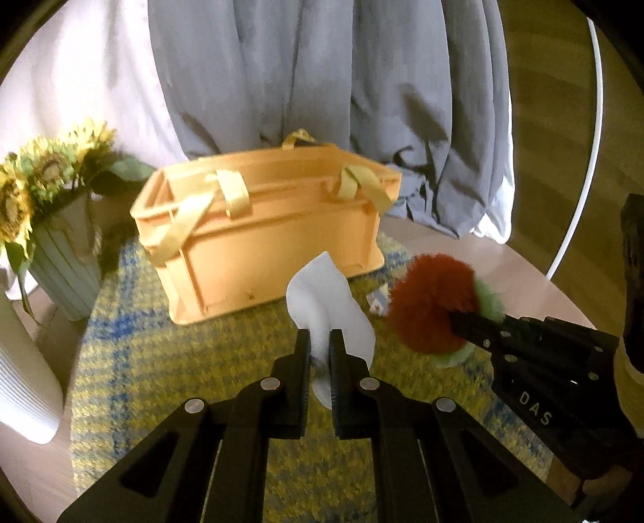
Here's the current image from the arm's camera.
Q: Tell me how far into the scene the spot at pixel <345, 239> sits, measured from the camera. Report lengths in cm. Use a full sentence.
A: The camera sees the spot at pixel <345, 239> at a depth of 29.4 cm.
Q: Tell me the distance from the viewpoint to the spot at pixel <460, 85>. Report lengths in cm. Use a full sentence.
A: The estimated depth of the spot at pixel <460, 85> from the camera is 30.5 cm.
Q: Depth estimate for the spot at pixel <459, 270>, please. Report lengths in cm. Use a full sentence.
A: Looking through the camera, the spot at pixel <459, 270> is about 15.8 cm away.
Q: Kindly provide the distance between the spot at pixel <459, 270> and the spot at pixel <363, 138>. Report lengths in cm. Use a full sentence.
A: Measured in 3D, the distance from the spot at pixel <459, 270> to the spot at pixel <363, 138> is 43.0 cm.
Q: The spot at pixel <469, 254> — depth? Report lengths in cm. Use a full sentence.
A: From where the picture was taken, the spot at pixel <469, 254> is about 42.2 cm away.
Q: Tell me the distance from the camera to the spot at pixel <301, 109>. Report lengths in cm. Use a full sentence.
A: From the viewpoint of this photo, the spot at pixel <301, 109> is 35.1 cm away.
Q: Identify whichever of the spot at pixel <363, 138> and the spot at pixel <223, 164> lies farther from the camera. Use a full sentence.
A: Between the spot at pixel <363, 138> and the spot at pixel <223, 164>, the greater distance from the camera belongs to the spot at pixel <363, 138>.
